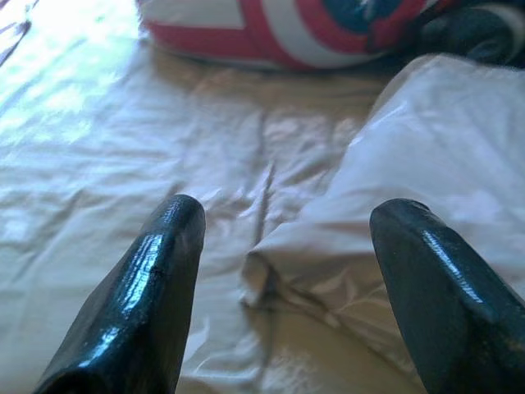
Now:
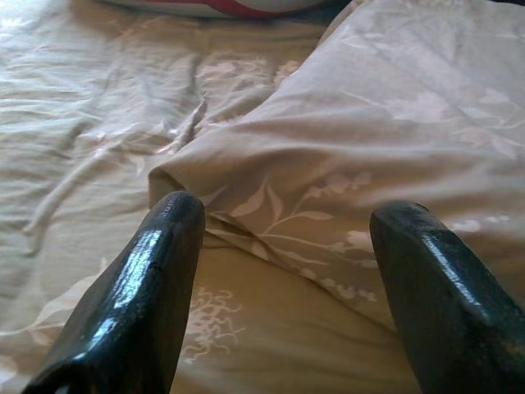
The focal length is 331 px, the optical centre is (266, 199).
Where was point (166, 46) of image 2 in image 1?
[235, 102]
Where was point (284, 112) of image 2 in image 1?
[359, 209]
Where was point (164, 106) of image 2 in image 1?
[240, 169]
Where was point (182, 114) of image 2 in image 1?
[255, 176]
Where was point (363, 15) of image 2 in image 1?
[419, 87]
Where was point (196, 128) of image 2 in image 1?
[269, 192]
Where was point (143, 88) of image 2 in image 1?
[220, 149]
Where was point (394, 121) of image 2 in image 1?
[452, 221]
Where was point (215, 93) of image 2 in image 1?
[281, 154]
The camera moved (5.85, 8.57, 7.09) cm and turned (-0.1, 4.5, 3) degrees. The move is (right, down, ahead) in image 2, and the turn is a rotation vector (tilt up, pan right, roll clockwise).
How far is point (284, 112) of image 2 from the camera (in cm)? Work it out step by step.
Same point in image 1: (359, 209)
Lens distortion: small
Without the rotation = (359, 209) rotated by (0.1, -4.5, -3) degrees = (332, 204)
Disparity in y = 204 - 112 = 92 px
Pixels from centre = 204 - 199 = 5 px
Depth = (focal length * move down - pixels from centre * move ahead) / disparity = (331 * 8.57 - 5 * 7.09) / 92 = (2836.67 - 35.45) / 92 = 2801.22 / 92 = 30.4 cm
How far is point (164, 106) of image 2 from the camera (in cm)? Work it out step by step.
Same point in image 1: (240, 169)
Lens distortion: small
Without the rotation = (240, 169) rotated by (0.1, -4.5, -3) degrees = (212, 170)
Disparity in y = 170 - 106 = 64 px
Pixels from centre = 170 - 199 = -29 px
Depth = (focal length * move down - pixels from centre * move ahead) / disparity = (331 * 8.57 - (-29) * 7.09) / 64 = (2836.67 - (-205.61)) / 64 = 3042.28 / 64 = 47.5 cm
